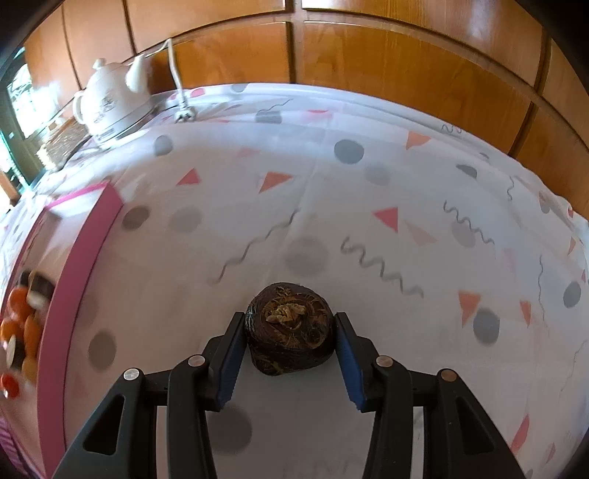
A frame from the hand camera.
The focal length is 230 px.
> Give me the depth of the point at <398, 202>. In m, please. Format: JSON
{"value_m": 0.179}
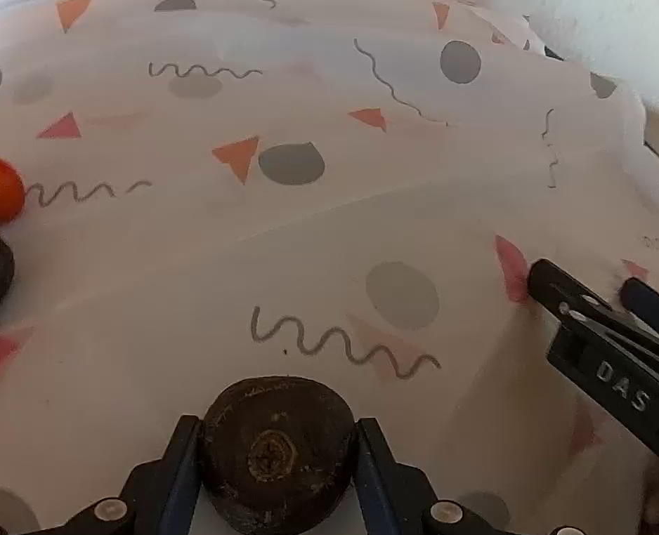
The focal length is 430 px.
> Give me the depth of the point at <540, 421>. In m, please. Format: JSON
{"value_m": 0.146}
